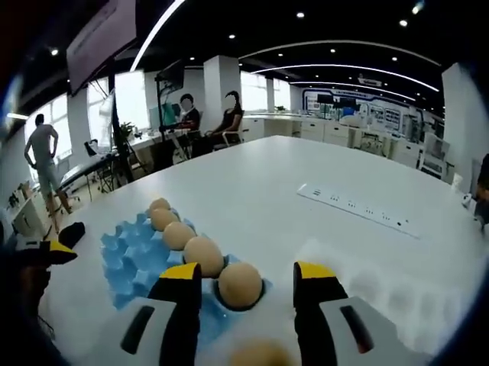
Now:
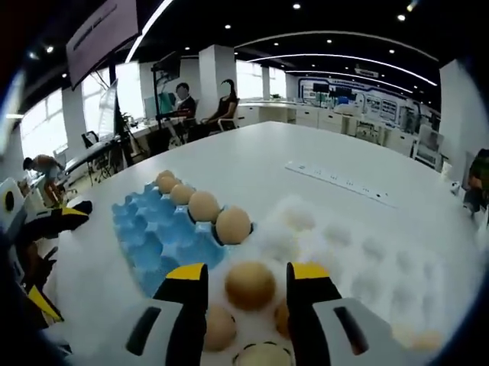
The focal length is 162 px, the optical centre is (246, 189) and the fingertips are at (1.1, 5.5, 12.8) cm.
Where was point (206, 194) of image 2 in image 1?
[207, 241]
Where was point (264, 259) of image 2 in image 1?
[276, 332]
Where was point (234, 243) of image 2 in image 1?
[241, 308]
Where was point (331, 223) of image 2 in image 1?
[354, 272]
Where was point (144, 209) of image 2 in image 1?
[134, 249]
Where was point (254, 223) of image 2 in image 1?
[266, 280]
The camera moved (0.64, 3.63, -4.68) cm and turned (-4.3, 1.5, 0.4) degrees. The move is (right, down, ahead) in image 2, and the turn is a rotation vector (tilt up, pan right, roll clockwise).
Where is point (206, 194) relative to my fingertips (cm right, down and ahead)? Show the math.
Same point in image 1: (207, 241)
Lens distortion: too large to triangulate
Depth by eye ≈ 20.7 cm
Right of the camera ≈ -5.3 cm
Down from the camera ≈ 0.6 cm
From the fingertips = (right, down, depth) − fingertips = (-5.3, 0.6, 20.7) − (1.1, 5.5, 12.8) = (-6.4, -4.9, 7.9) cm
Would the fingertips close on that exact spot? no
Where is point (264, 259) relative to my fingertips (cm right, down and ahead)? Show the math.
Same point in image 1: (276, 332)
Lens distortion: too large to triangulate
Depth by eye ≈ 14.7 cm
Right of the camera ≈ 1.7 cm
Down from the camera ≈ 6.9 cm
From the fingertips = (right, down, depth) − fingertips = (1.7, 6.9, 14.7) − (1.1, 5.5, 12.8) = (0.6, 1.4, 1.9) cm
Would the fingertips close on that exact spot? no
